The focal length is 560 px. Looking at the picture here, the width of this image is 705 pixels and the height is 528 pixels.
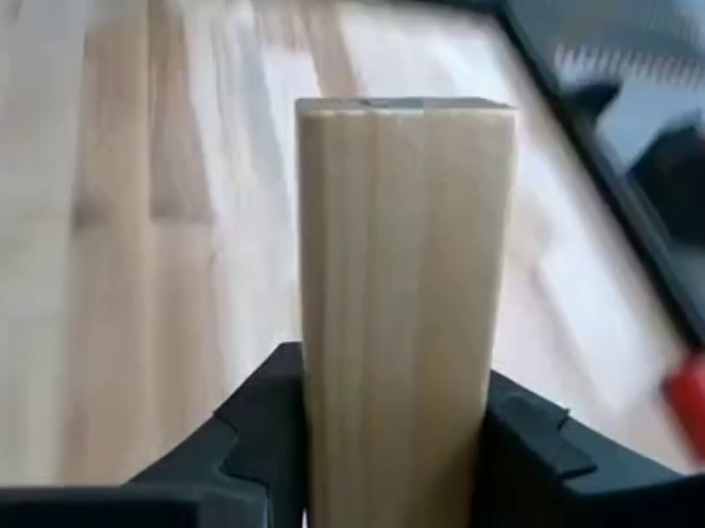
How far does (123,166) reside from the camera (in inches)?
13.75

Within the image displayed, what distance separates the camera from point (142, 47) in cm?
42.9

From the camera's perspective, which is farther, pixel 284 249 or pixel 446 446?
pixel 284 249

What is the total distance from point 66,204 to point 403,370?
11.83 inches

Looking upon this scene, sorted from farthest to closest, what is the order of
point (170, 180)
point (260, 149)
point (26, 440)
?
point (260, 149) → point (170, 180) → point (26, 440)

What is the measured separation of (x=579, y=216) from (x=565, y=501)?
487 millimetres

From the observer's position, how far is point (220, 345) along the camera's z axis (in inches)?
11.79

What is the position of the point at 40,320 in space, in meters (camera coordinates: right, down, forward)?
(-0.155, 0.028, 0.269)

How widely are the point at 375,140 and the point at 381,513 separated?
0.175 ft

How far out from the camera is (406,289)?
0.235 ft

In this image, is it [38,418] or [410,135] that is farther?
[38,418]

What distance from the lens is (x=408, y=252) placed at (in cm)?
7.0

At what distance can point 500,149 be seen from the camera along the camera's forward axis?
0.221 ft

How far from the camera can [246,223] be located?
1.182ft

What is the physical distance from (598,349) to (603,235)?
132mm

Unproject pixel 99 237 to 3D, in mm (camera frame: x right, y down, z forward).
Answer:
(-143, -15, 311)

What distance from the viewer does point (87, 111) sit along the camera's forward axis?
0.367 m

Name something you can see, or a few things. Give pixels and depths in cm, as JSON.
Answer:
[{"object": "tan oblong block", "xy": [403, 271], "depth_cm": 7.1}]
